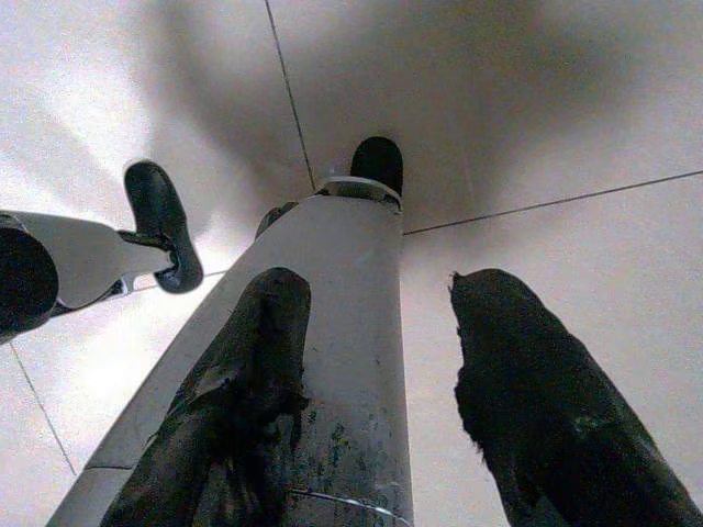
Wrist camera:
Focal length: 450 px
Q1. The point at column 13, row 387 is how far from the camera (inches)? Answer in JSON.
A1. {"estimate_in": 28.2}

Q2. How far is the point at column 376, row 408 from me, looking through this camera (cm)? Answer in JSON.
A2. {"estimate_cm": 10.8}

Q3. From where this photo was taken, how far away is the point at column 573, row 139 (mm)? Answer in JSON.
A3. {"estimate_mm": 527}

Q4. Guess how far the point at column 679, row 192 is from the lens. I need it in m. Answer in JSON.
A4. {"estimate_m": 0.537}

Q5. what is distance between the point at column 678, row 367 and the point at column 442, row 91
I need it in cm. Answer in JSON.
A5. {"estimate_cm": 50.8}

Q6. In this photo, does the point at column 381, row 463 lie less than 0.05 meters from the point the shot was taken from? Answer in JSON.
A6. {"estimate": false}

